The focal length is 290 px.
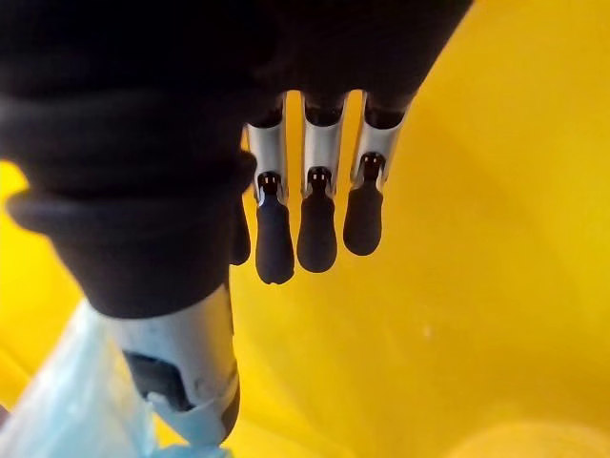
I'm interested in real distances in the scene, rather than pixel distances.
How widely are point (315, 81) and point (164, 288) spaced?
5.5cm

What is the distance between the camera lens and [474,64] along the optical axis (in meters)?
0.130

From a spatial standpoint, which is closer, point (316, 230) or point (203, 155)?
point (203, 155)

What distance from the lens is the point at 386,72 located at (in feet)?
0.214

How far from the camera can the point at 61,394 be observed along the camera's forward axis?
0.357 feet

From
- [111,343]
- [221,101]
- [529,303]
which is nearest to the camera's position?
[221,101]

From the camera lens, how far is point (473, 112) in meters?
0.132

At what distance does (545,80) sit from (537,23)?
2.6 cm

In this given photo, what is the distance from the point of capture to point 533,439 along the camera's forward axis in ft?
0.506

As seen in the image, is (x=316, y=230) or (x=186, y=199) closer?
(x=186, y=199)

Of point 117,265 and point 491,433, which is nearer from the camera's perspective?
point 117,265

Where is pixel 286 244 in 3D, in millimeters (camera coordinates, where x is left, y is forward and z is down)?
(5, 128, 2)

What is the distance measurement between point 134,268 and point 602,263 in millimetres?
192

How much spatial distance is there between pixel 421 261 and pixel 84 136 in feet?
0.482

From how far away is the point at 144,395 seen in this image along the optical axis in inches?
2.81

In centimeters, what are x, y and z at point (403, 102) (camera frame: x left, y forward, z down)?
(-3.3, 8.8, -4.2)

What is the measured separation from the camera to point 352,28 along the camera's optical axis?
0.050 meters

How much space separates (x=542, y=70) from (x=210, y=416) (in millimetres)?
186

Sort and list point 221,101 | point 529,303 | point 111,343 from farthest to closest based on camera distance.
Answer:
point 529,303 → point 111,343 → point 221,101

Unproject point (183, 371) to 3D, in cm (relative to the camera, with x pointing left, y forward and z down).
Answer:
(2.7, 6.7, 3.1)

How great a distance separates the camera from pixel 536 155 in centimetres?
12.9

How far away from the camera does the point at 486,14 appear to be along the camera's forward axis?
12.6cm

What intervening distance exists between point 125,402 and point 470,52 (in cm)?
20.9
